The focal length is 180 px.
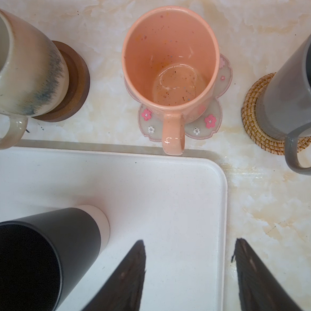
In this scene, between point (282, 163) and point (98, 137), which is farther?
point (98, 137)

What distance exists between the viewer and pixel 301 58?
112 mm

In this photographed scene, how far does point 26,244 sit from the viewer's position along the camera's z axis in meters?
0.226

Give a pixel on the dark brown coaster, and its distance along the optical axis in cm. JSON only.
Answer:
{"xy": [76, 87], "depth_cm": 27.2}

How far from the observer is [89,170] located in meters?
0.272

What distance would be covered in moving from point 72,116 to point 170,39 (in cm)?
17.6

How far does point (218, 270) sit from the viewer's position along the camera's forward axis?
228mm

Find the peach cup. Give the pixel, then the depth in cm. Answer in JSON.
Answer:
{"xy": [169, 65], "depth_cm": 23.8}

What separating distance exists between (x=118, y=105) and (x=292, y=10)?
285 millimetres

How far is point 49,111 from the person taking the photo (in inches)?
10.19

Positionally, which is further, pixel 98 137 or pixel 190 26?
pixel 98 137

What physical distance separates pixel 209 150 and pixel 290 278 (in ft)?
0.622

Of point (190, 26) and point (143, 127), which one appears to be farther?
point (143, 127)

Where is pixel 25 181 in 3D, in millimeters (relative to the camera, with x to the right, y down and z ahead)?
(-178, 34, 292)

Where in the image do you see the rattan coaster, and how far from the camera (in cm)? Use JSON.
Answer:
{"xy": [252, 117], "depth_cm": 22.1}

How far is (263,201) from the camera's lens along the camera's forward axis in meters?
0.220

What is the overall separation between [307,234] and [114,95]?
320 mm

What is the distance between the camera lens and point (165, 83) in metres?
0.243

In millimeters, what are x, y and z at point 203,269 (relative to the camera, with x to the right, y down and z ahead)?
(64, 140, 232)

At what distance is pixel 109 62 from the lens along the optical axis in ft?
0.905
